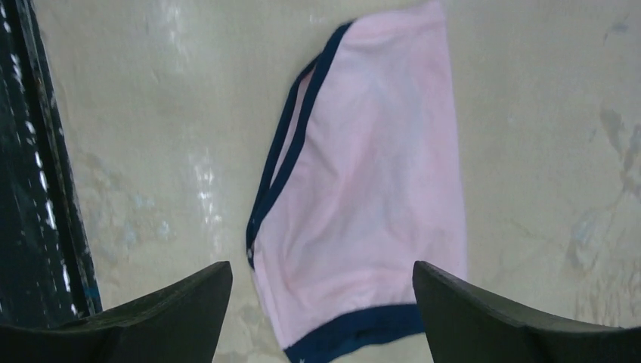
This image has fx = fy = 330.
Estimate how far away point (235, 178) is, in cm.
22.1
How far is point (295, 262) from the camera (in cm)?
23.5
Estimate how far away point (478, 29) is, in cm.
21.1
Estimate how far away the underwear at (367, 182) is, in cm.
22.6
